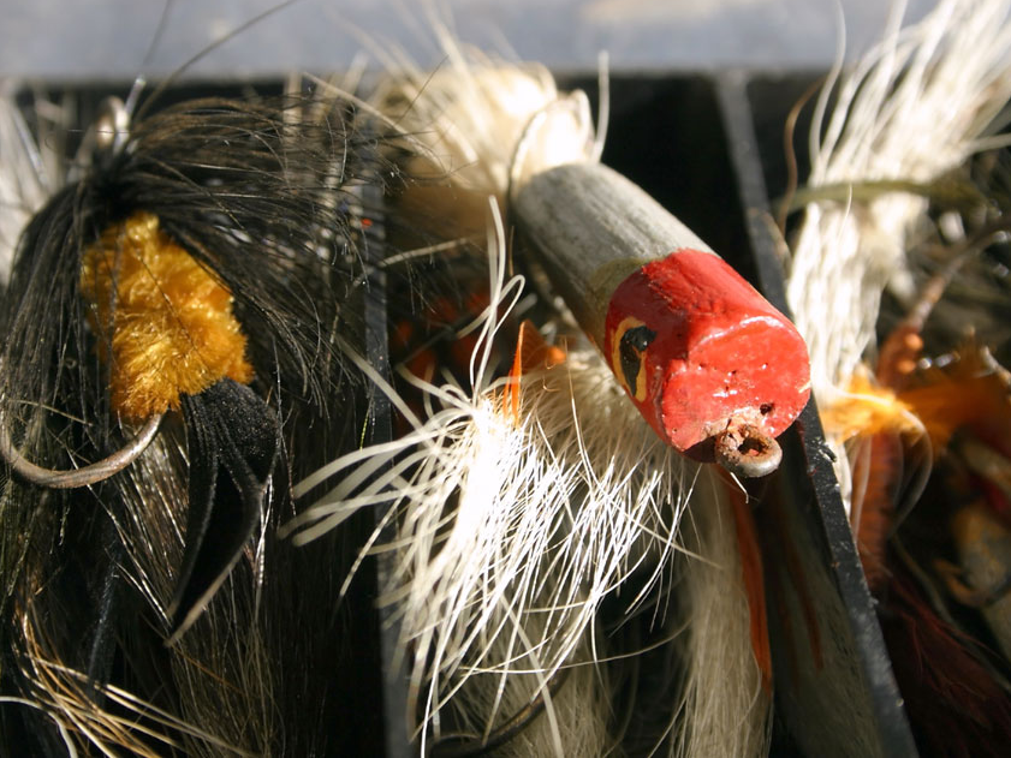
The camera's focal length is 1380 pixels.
the wooden fishing lure near (667,316) measured width: 11 mm.
depth at the wooden fishing lure near (667,316): 94 mm.
